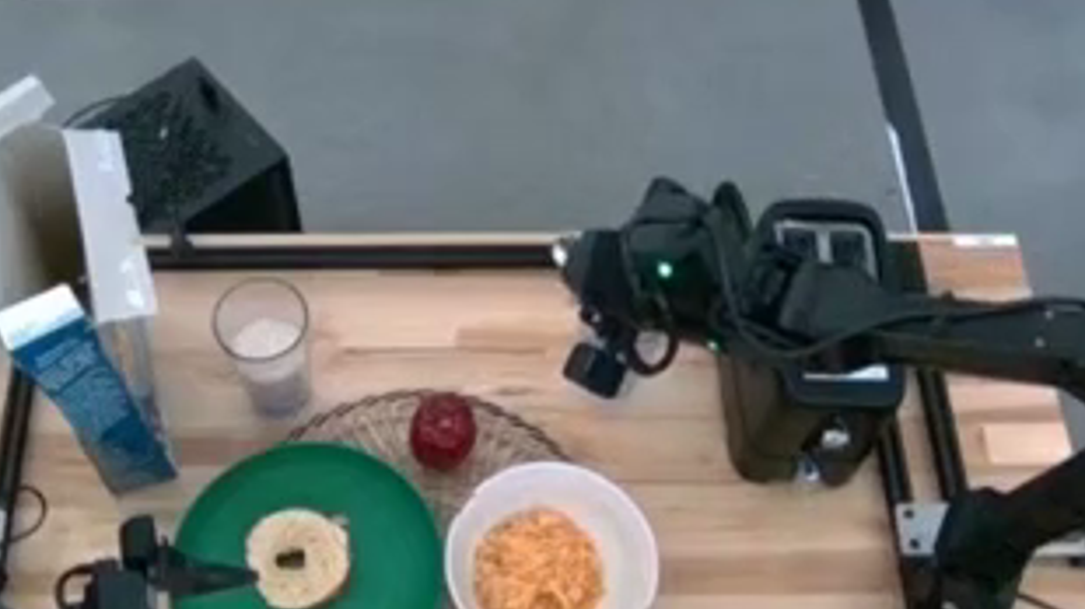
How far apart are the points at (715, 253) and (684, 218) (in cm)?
3.4
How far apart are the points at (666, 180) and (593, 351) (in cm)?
15.0
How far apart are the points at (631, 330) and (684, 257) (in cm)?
16.6
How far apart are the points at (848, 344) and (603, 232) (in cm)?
20.1
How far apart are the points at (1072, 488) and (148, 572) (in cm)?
67.9
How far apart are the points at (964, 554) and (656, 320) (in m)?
0.317
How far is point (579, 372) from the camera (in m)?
0.904
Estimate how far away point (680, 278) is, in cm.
78.8
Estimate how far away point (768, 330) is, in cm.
77.5
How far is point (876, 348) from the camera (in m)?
0.760
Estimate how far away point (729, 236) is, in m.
0.774
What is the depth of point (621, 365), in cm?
92.2
